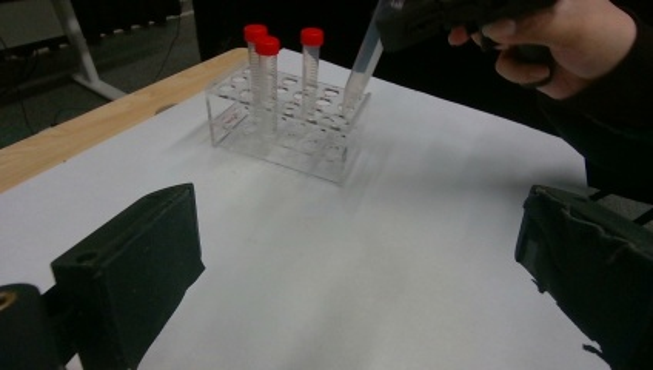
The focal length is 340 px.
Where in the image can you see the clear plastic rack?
(285, 133)

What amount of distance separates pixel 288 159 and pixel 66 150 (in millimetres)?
255

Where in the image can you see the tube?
(359, 68)

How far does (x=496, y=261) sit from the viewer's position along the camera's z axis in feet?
0.98

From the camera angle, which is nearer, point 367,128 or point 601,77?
point 601,77

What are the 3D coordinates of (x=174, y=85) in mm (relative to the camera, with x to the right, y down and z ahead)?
(-232, -153, 509)

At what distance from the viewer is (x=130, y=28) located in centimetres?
210.0

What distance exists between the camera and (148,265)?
0.224ft

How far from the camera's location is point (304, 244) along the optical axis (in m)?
0.29

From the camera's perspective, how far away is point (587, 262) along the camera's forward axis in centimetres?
6.8

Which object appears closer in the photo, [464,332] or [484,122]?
[464,332]

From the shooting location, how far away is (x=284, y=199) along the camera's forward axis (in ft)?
1.09

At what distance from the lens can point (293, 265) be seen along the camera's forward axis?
27.6 cm

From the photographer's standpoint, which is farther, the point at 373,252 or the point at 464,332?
the point at 373,252

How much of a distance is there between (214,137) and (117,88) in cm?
157.6

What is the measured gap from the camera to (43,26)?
1365mm

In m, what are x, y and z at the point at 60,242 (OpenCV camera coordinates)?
(-0.214, 0.046, 0.267)

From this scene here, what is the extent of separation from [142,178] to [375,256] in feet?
0.78

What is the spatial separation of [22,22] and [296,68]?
143.5cm
